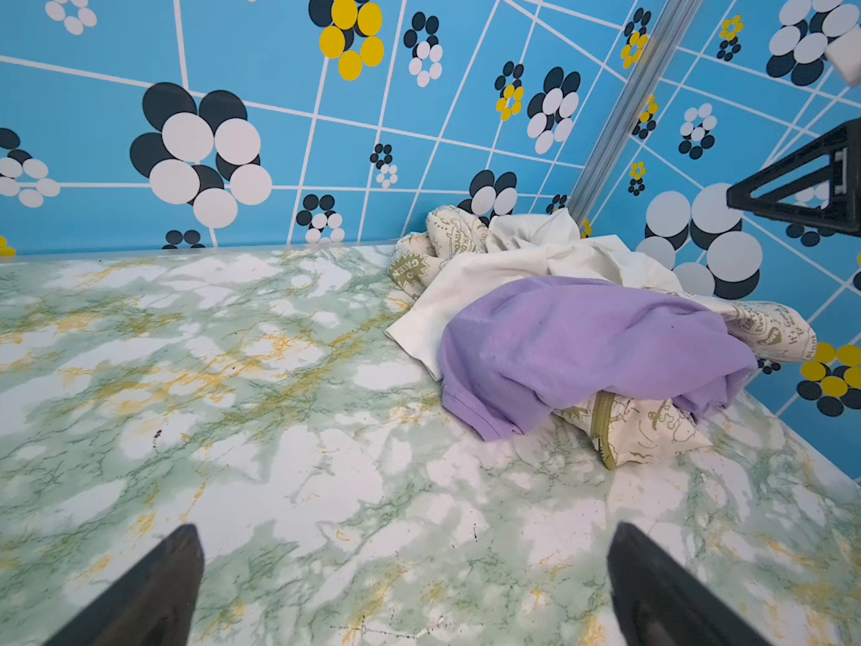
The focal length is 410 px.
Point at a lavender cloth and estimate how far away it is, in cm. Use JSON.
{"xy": [556, 339], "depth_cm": 43.1}
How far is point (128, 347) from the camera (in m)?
0.421
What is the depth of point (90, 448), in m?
0.339
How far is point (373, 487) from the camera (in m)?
0.377
